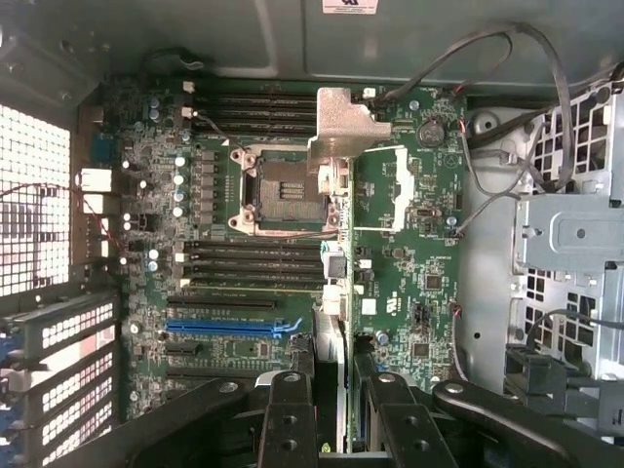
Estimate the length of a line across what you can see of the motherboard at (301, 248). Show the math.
Real span ≈ 27.8 cm
Edges: (121, 248), (456, 248)
Apparent span = 456 - 121 = 335 px
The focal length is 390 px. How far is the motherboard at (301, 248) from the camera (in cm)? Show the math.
Depth = focal length · real span / apparent span = 390 · 27.8 / 335 = 32.4 cm
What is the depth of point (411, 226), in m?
0.322
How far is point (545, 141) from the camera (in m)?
0.312
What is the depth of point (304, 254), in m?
0.320
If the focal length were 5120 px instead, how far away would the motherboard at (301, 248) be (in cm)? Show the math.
Depth = focal length · real span / apparent span = 5120 · 27.8 / 335 = 424.9 cm
